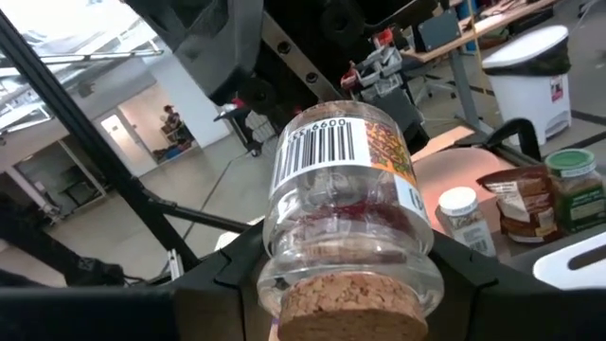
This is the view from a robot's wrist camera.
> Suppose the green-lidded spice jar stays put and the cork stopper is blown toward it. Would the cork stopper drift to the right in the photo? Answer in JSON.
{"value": "yes"}
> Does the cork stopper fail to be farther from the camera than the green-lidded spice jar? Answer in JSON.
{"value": "yes"}
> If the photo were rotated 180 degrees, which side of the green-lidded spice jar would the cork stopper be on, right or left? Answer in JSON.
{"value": "right"}
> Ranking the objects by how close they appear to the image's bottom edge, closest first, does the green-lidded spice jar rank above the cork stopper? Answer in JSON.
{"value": "no"}
